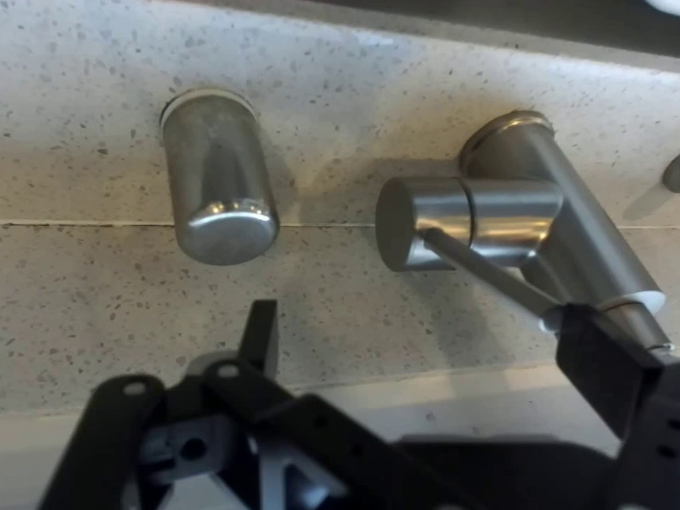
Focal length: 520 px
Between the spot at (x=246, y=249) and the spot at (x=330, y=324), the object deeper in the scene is the spot at (x=330, y=324).
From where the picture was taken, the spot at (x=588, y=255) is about twenty-four centimetres away.
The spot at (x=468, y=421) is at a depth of twenty-seven centimetres.
